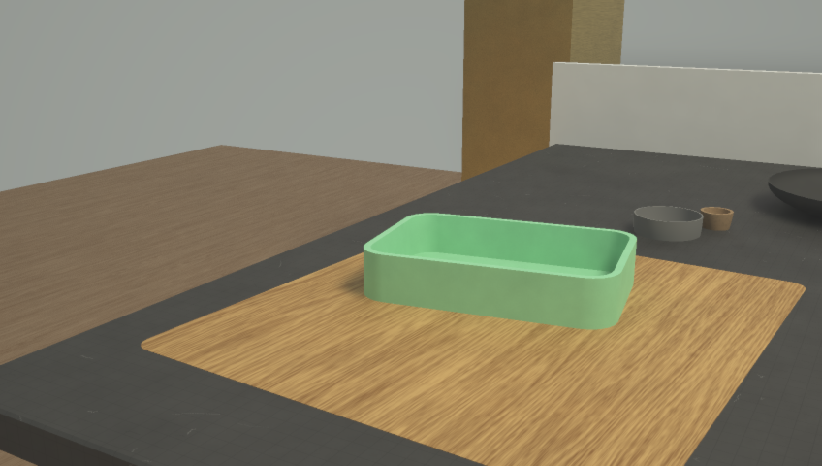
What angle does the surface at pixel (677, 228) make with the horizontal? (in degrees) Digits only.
88
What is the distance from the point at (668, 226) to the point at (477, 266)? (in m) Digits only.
0.292
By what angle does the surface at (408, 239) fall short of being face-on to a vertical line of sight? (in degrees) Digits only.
90
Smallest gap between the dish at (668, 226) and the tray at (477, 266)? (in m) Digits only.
0.127
